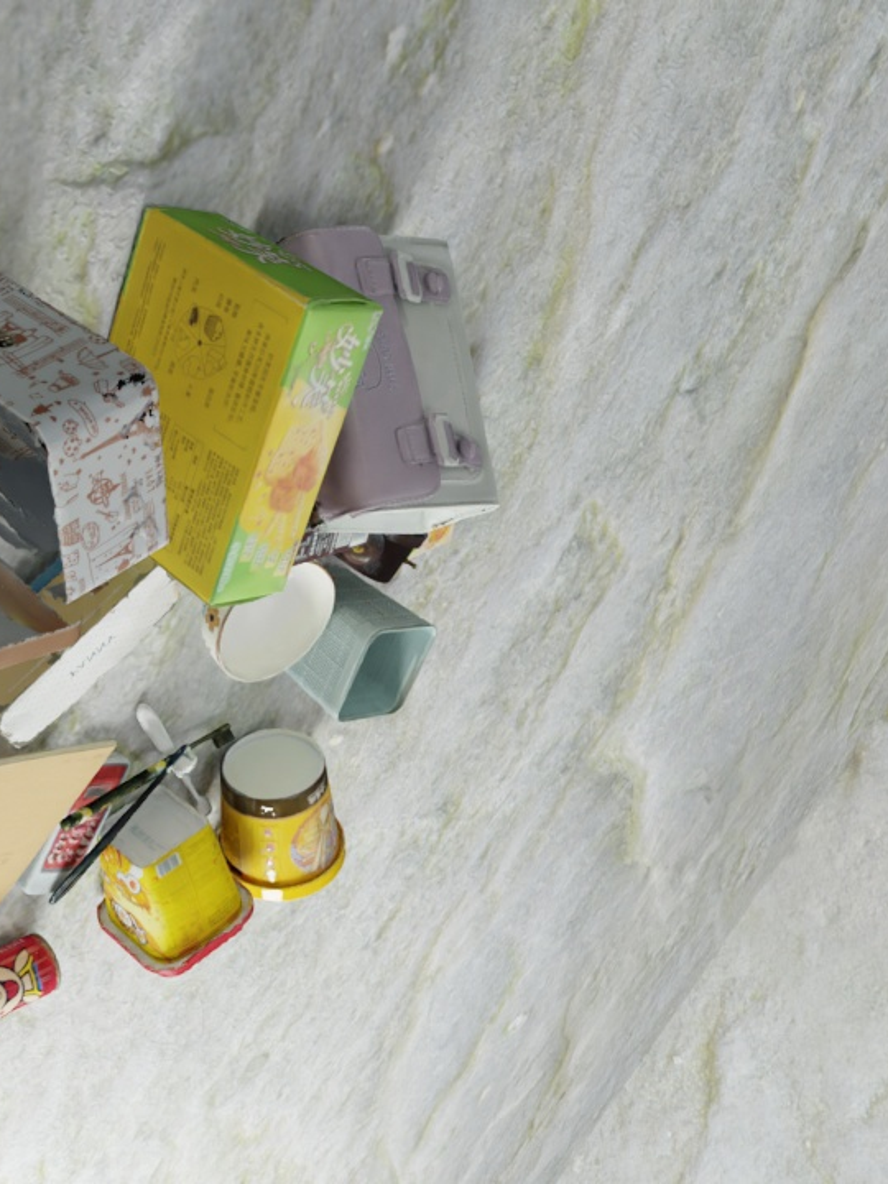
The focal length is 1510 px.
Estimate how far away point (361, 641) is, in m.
1.22
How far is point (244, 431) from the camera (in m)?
0.93
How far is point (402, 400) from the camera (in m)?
0.99
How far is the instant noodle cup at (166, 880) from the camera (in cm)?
129.1
